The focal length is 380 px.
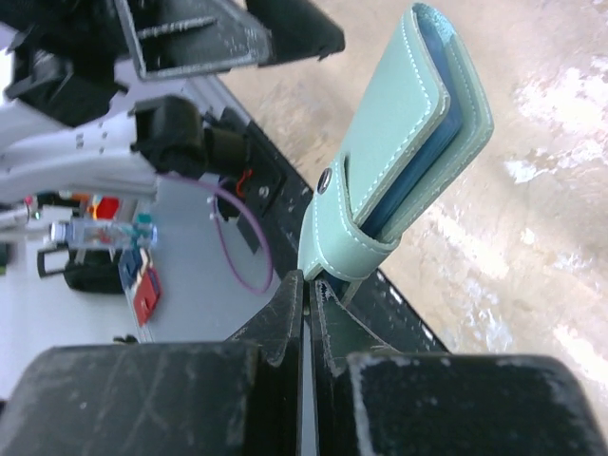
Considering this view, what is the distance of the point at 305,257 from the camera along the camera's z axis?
13.6 cm

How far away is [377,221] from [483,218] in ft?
0.683

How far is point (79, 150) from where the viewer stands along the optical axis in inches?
16.66

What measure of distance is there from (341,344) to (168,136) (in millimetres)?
406

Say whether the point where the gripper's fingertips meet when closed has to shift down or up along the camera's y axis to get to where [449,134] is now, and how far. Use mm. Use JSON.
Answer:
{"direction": "up", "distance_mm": 41}

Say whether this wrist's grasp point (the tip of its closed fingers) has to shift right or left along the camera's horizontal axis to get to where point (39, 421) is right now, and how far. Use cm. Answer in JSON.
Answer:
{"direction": "left", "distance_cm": 2.0}

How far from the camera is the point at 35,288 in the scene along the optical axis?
98.86 inches

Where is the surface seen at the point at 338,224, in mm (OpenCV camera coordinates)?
(8, -3, 112)

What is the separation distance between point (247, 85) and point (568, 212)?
0.455m

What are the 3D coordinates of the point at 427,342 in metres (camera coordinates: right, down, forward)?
(0.097, 0.091, 0.312)

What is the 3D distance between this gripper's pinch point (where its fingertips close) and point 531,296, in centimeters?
18.9

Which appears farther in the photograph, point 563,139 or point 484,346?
point 484,346

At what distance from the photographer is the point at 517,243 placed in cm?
26.5

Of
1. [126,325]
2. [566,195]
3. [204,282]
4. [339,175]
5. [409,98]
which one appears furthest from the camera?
[126,325]

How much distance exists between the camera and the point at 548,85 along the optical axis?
254 millimetres

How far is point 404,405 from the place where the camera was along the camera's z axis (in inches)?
1.19

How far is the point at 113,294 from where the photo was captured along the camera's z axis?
275.5 cm

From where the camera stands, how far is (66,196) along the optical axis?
4.438 feet

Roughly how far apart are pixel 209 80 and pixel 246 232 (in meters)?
0.300

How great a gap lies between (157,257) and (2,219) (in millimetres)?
910

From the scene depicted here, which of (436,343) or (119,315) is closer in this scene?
(436,343)

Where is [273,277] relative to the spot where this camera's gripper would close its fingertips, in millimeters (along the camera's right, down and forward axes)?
(-47, 37, 321)

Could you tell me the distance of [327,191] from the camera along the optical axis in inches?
4.73

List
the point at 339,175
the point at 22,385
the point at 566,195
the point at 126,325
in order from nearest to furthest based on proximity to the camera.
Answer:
the point at 22,385 → the point at 339,175 → the point at 566,195 → the point at 126,325

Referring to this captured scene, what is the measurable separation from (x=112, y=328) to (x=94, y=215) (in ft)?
5.612

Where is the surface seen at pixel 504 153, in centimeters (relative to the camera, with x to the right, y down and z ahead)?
(14.3, -5.9, 27.4)
